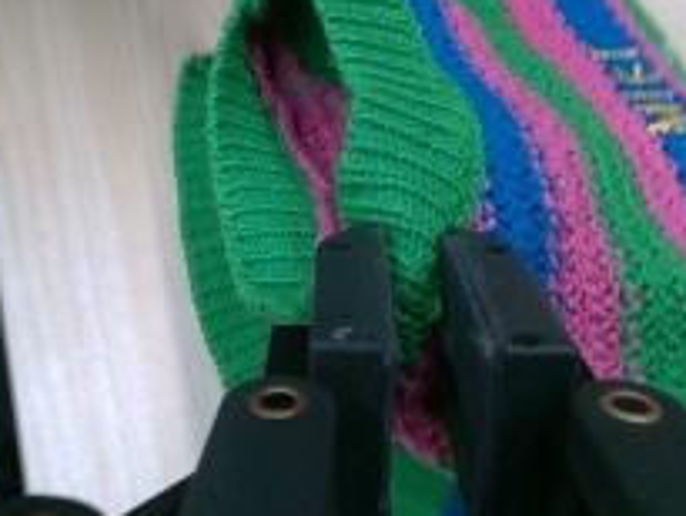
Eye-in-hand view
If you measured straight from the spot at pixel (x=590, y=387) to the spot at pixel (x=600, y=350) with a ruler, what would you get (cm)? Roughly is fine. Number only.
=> 4
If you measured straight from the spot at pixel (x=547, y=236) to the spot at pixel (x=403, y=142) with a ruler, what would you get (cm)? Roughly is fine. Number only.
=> 3
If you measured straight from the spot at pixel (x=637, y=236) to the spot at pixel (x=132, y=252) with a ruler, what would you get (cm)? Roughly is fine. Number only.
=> 13
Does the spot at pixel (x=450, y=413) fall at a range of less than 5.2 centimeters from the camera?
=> No.
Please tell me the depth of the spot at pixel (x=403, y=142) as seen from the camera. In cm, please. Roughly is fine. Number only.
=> 11
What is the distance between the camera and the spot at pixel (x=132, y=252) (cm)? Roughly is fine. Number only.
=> 19
